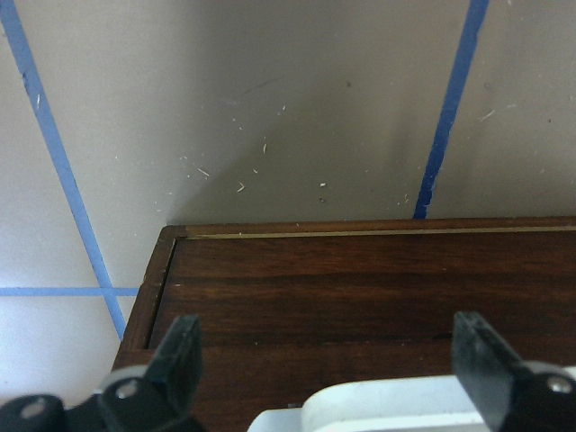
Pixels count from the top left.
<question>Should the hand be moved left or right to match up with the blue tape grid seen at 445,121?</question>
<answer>Right.</answer>
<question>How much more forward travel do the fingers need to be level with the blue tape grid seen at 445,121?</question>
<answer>0.115 metres.</answer>
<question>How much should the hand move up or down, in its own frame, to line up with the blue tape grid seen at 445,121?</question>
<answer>Up by 0.074 metres.</answer>
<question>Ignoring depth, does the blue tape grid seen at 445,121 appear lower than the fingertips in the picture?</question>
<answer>No.</answer>
